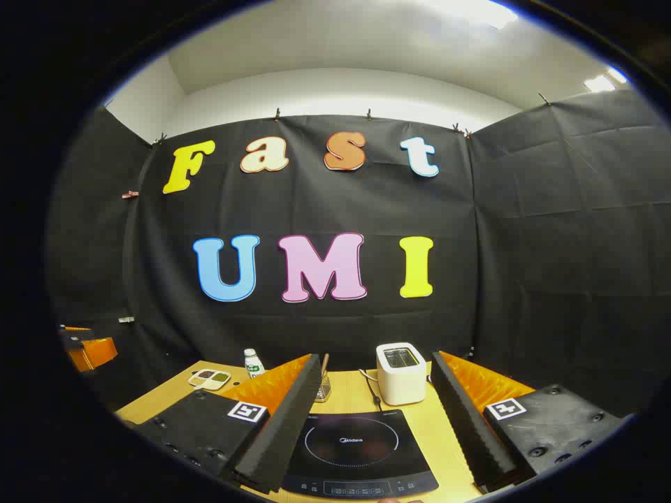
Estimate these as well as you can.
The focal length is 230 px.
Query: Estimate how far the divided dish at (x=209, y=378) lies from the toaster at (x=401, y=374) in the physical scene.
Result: Straight line: 75.1 centimeters.
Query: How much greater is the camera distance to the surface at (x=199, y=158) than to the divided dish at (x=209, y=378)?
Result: The surface at (x=199, y=158) sits 28.8 centimeters further back.
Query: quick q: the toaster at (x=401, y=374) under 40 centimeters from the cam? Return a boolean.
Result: False
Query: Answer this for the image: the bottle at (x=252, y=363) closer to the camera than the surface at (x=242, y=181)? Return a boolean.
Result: True
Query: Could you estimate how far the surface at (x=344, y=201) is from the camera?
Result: Estimated at 100.2 centimeters.
